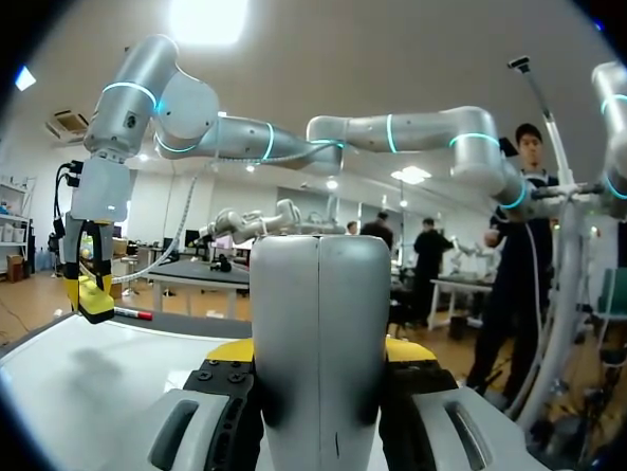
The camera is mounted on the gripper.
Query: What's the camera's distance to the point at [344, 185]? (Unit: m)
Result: 4.75
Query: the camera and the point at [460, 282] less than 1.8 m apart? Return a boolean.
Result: false
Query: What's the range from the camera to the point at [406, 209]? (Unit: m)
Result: 4.64
